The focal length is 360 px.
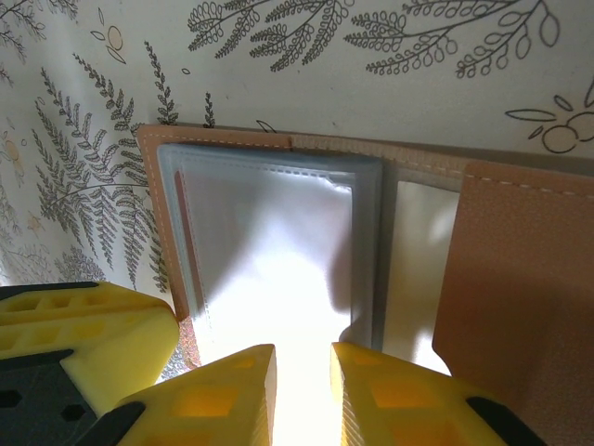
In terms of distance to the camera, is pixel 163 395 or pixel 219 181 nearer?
pixel 163 395

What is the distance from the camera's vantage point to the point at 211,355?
0.450 feet

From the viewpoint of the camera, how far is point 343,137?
3.38 inches

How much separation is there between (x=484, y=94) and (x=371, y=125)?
0.077 ft

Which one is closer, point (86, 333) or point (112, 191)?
point (86, 333)

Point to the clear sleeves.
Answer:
(269, 242)

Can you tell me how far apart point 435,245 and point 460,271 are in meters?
0.012

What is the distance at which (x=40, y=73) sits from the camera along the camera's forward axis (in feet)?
0.498

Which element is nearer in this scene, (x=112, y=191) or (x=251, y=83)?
(x=251, y=83)

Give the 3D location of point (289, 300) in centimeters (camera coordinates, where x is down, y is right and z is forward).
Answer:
(2.1, -0.3, 9.6)

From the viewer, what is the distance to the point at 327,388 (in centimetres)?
10.2

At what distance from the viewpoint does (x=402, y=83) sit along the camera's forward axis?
0.075 meters

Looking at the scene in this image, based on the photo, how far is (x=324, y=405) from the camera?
0.349 feet

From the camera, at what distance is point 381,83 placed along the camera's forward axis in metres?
0.077

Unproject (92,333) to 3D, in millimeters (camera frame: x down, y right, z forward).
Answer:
(38, -71, 123)

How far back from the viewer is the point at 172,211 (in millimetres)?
114

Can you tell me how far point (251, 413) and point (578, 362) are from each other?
0.057 metres

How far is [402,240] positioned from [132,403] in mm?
64
